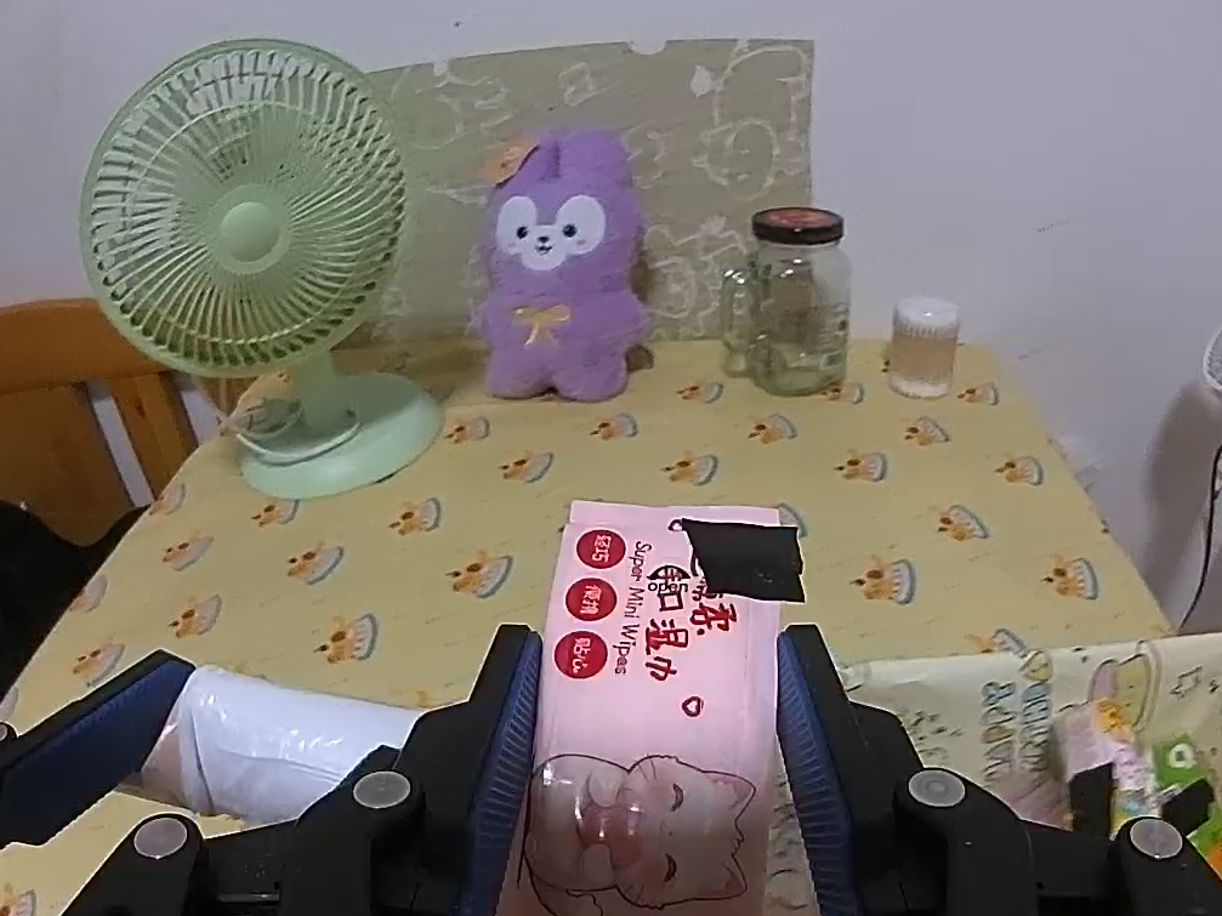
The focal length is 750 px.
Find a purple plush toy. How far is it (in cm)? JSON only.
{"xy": [564, 314], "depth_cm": 57.1}
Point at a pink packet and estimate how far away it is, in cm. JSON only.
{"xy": [632, 900], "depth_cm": 9.7}
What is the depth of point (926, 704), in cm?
22.8
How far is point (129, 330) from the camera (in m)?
0.375
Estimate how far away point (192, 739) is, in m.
0.118
